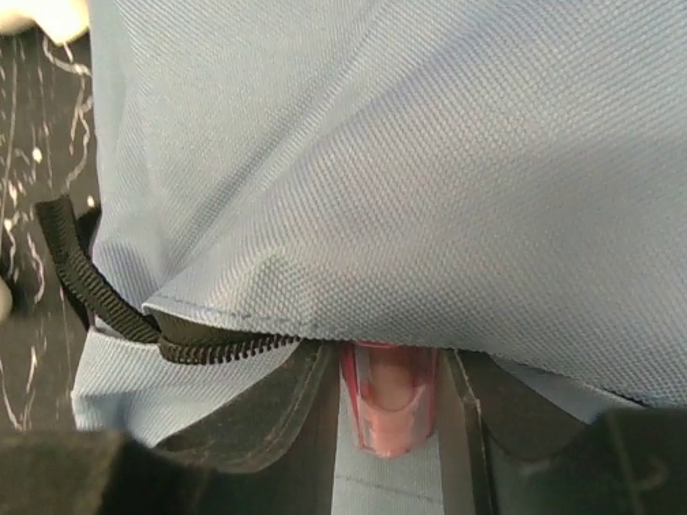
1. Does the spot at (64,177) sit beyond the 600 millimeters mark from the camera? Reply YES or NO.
NO.
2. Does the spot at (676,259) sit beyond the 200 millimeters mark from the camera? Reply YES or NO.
NO.
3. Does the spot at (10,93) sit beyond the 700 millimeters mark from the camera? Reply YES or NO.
NO.
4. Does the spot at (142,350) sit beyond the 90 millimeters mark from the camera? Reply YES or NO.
YES.
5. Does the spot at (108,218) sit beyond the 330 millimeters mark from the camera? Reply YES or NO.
NO.
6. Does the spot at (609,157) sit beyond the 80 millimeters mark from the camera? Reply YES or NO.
YES.
